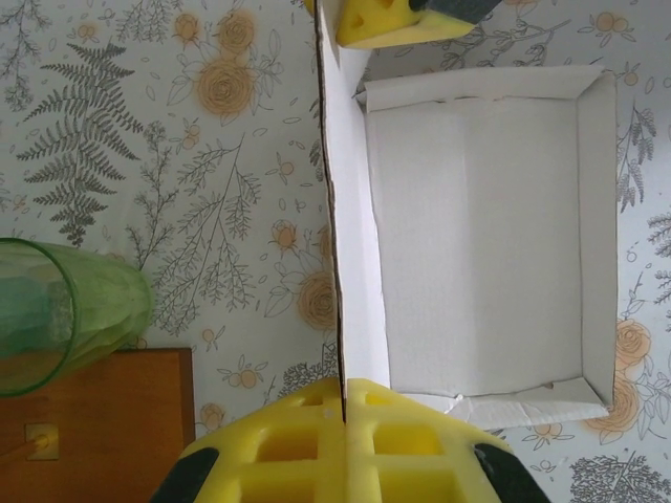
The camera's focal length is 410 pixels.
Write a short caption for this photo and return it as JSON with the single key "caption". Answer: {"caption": "A yellow gripper at the edge of a white cardboard box on a floral tablecloth"}
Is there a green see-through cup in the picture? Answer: Yes, on the left.
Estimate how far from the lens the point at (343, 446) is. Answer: Around 0.064 m
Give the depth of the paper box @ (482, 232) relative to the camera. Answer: Around 0.265 m
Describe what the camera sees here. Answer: A white cardboard box with an empty inside lies on a pale tablecloth printed with flowers and ferns. Yellow gripper fingers reach in from the bottom and hold the edge of one of its walls, and another yellow and black piece shows at the top. On the left are a green translucent cup and a brown wooden object.
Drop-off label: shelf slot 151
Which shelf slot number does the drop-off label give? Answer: Slot 151
